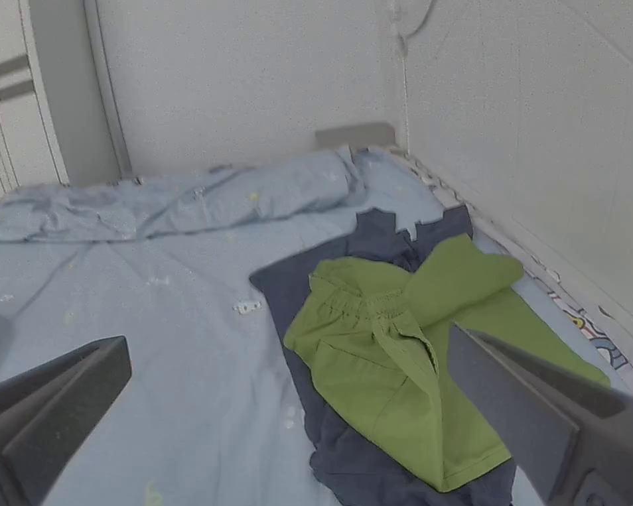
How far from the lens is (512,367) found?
0.244ft

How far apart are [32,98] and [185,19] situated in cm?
89.1

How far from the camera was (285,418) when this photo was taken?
425 millimetres

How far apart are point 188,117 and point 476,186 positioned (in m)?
1.55

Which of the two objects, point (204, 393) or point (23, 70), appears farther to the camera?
point (23, 70)

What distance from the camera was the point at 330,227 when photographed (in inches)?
33.22

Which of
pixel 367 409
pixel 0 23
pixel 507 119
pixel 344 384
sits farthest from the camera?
pixel 0 23

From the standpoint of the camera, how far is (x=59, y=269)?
29.75 inches

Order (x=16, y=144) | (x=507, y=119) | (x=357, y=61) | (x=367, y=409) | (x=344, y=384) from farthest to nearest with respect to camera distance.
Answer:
(x=357, y=61) > (x=16, y=144) > (x=507, y=119) > (x=344, y=384) > (x=367, y=409)

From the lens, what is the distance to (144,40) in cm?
147.1

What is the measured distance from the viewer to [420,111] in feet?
3.56

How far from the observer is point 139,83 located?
5.212 feet

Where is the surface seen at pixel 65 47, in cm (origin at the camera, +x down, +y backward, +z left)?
(-95.3, -120.5, 123.8)

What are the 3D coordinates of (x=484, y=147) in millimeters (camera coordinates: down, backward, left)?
(-229, -742, -400)

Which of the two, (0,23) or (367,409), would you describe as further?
(0,23)

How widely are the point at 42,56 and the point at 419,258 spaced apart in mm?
1697

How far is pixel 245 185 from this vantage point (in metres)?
0.97

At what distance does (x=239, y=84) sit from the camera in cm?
165.4

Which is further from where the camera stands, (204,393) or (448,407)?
(204,393)

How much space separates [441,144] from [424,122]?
138 mm

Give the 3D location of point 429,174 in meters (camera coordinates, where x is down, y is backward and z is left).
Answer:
(-0.240, -1.060, -0.365)

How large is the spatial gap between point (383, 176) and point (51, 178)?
1504 millimetres

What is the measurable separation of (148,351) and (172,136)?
5.183 feet
